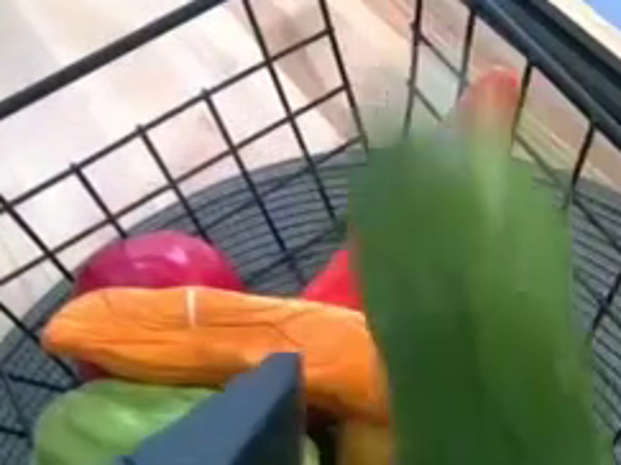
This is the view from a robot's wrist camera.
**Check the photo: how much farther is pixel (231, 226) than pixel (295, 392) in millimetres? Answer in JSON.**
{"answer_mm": 278}

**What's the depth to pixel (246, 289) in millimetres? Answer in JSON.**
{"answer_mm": 358}

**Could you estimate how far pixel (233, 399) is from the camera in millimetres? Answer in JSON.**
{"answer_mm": 88}

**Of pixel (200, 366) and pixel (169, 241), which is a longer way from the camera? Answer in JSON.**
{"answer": "pixel (169, 241)"}

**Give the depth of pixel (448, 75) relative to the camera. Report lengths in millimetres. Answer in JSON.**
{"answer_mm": 393}

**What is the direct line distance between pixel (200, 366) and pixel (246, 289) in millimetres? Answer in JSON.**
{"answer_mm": 106}

